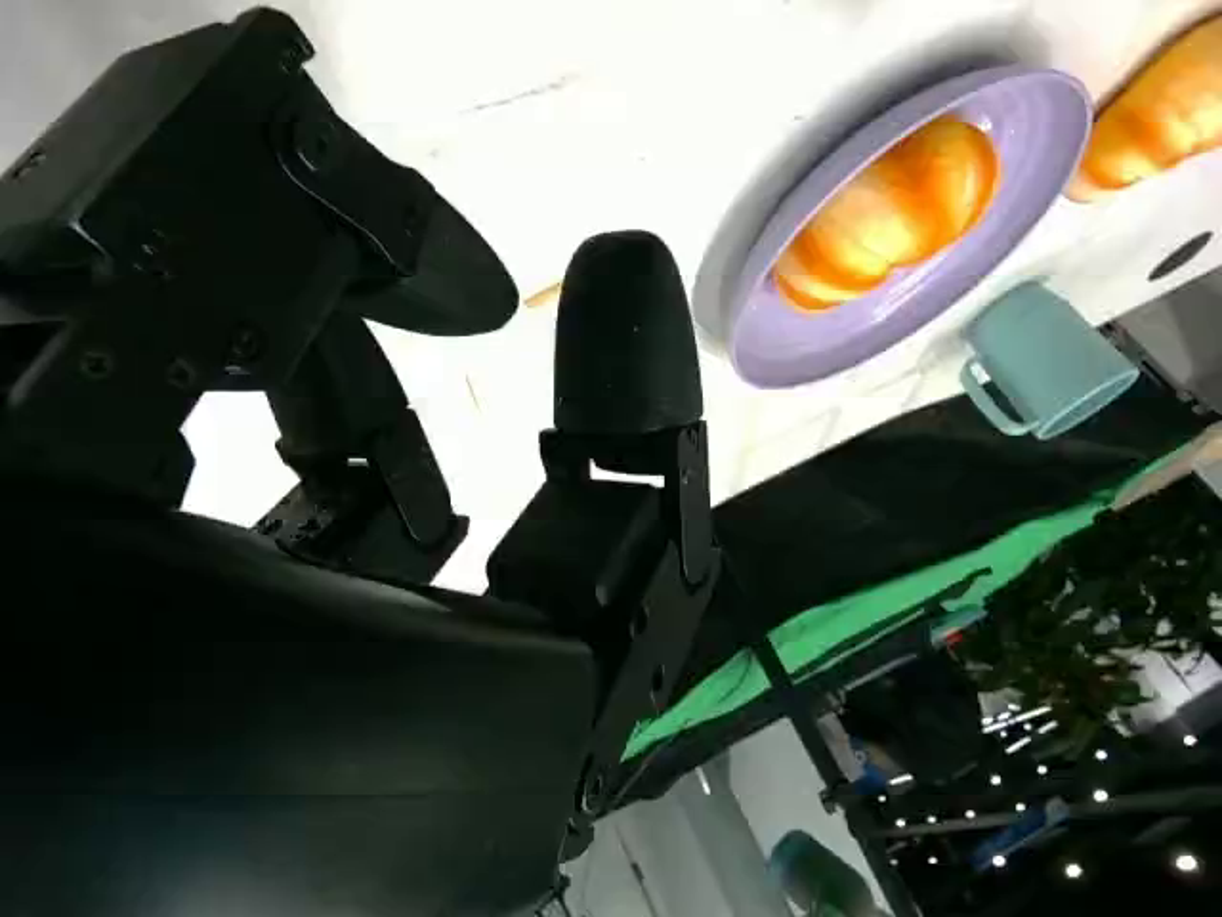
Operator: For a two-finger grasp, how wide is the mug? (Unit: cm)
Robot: 11.1cm
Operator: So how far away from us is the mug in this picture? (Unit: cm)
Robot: 52.2cm
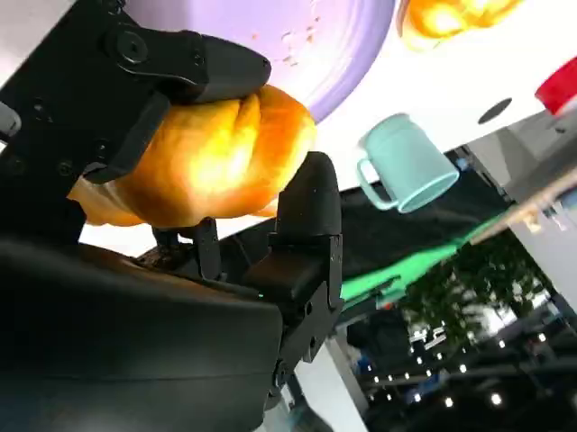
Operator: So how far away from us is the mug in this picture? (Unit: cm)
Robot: 38.7cm
